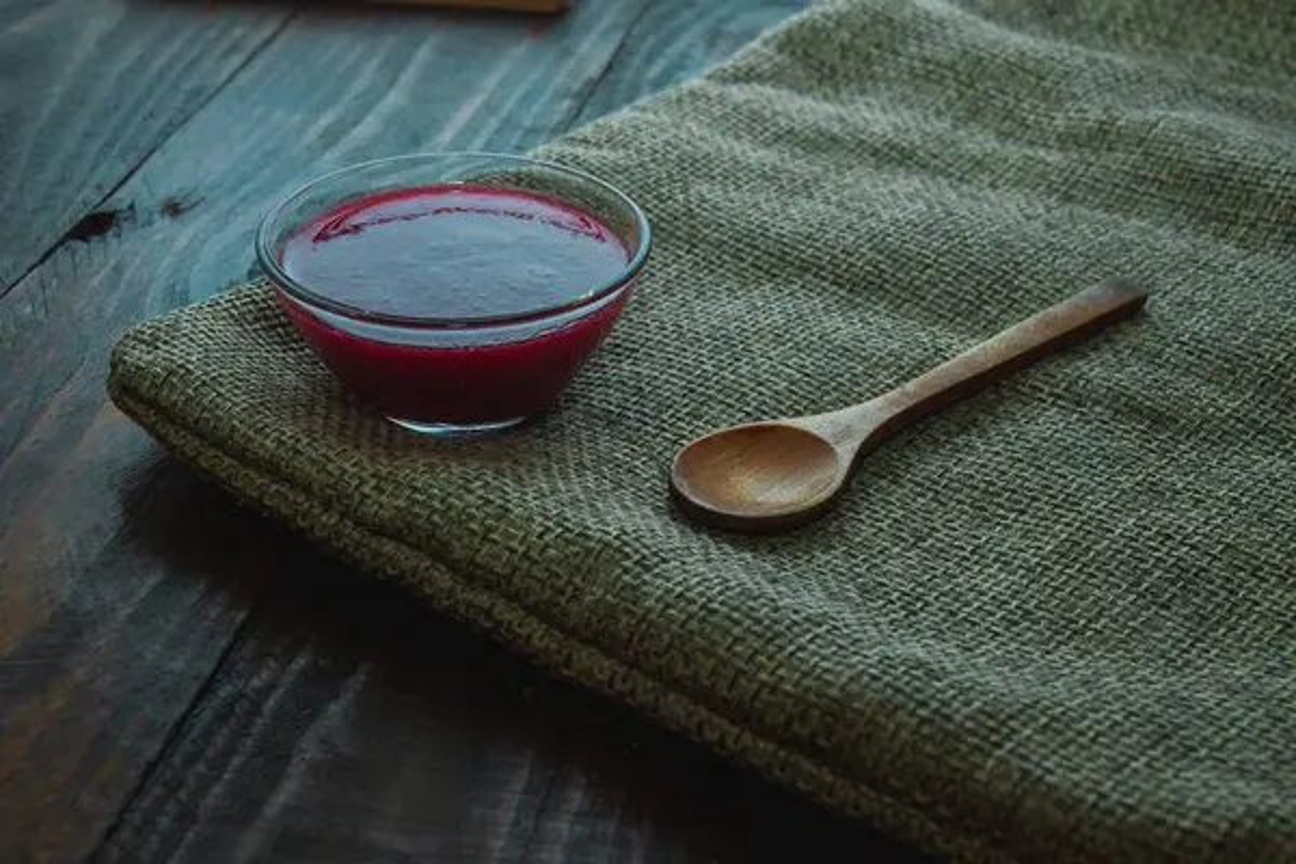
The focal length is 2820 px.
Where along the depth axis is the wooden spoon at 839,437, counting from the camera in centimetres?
Somewhere near 68 centimetres.
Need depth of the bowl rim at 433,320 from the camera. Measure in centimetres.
That's 65 centimetres.
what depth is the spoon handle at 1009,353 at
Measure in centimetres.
Roughly 72 centimetres from the viewpoint.
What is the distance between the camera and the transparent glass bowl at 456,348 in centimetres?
It's roughly 66 centimetres from the lens.
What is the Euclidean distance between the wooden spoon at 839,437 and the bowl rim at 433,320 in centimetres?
Just about 10 centimetres.
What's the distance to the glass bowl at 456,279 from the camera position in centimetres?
It's 69 centimetres away.
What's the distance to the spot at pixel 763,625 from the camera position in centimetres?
I'd say 61 centimetres.
